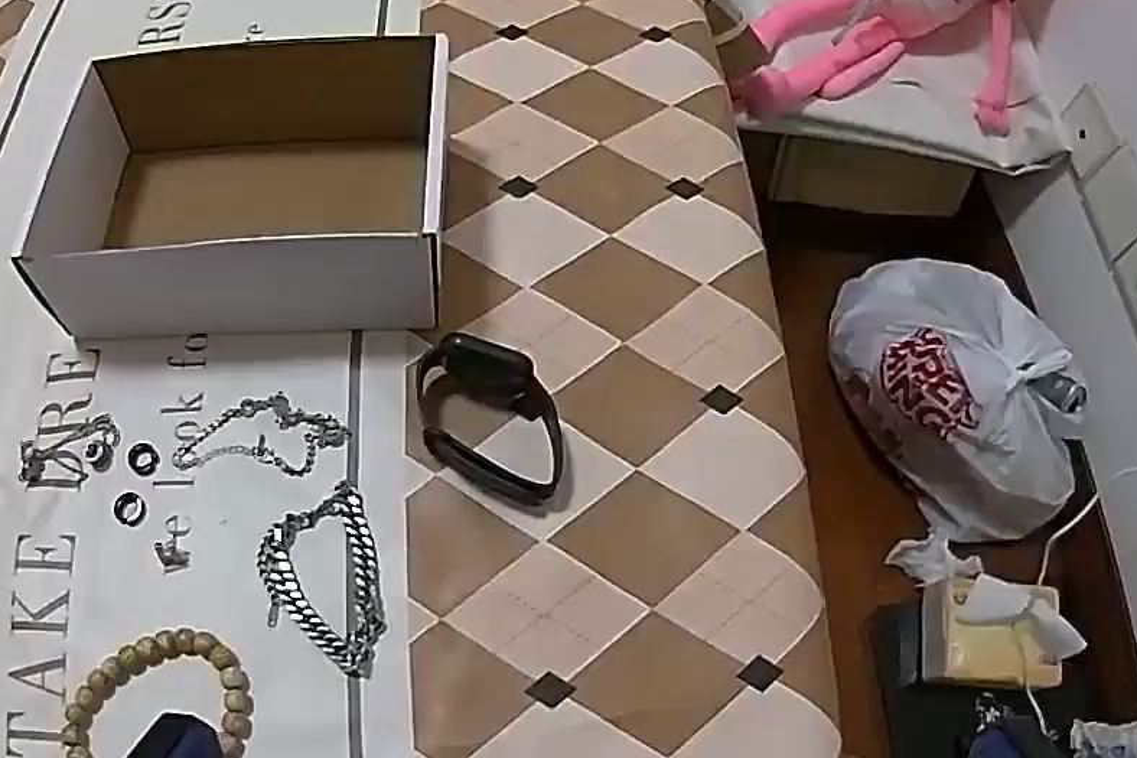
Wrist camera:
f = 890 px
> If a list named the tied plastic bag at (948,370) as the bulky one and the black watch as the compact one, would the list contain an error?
no
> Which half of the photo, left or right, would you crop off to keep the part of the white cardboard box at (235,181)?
right
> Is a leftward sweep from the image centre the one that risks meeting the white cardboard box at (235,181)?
yes
